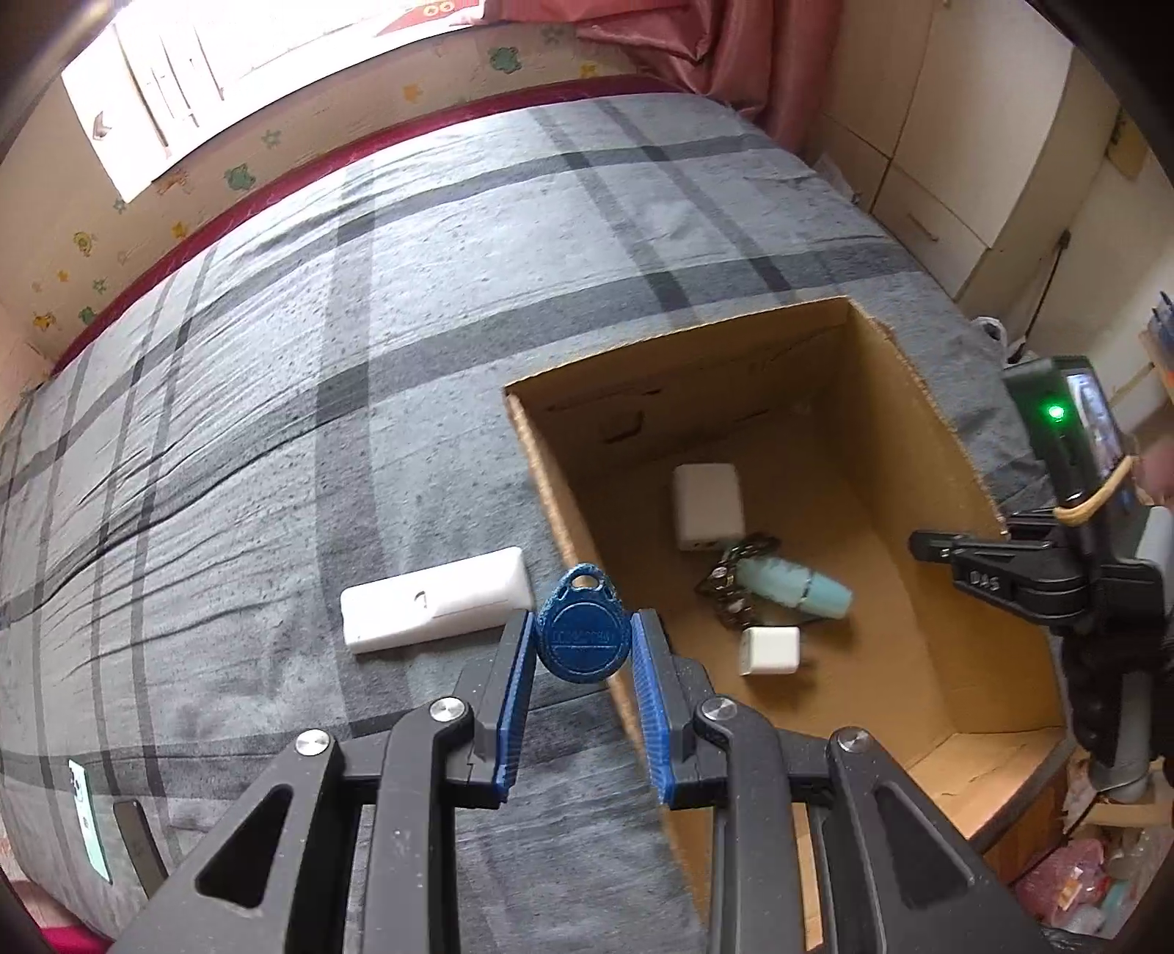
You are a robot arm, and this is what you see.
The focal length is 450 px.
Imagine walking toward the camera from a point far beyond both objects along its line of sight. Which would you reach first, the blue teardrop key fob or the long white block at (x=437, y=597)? the long white block
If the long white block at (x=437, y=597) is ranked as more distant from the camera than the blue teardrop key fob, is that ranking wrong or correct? correct
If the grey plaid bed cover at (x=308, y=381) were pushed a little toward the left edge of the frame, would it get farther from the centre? yes
